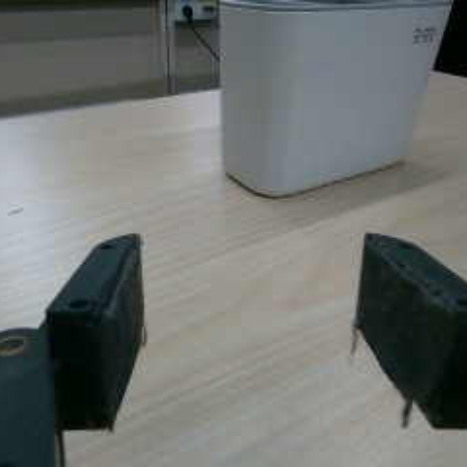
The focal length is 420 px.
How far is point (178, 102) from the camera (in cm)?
46.3
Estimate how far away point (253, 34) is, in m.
0.230
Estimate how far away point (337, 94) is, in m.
0.253
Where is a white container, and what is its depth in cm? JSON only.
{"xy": [331, 92], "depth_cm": 25.0}
